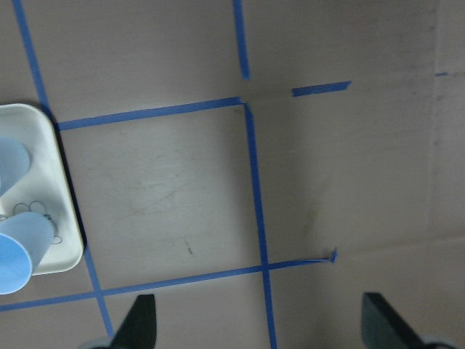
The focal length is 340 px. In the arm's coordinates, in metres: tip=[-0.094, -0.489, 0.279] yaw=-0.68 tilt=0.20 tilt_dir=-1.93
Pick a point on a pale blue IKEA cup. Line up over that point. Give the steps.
Pale blue IKEA cup: pixel (26, 233)
Spot straight below the gripper: (229, 156)
Gap right in the image: about -0.236 m
Gap up in the image: about -0.069 m
Image right, in the arm's axes = (cos(yaw), sin(yaw)) = (cos(-0.68), sin(-0.68)) = (0.778, -0.629)
Image up, in the arm's axes = (-sin(yaw), cos(yaw)) = (0.629, 0.778)
Move = gap right * image right + gap up * image up = -0.236 * (0.778, -0.629) + (-0.069) * (0.629, 0.778) = (-0.227, 0.095) m
Goal = tip + move = (-0.094, -0.489) + (-0.227, 0.095) = (-0.321, -0.394) m
Length of the move = sqrt((-0.227)^2 + 0.095^2) = 0.246 m
Lined up already (within 0.02 m)? 0.246 >= 0.02, so no
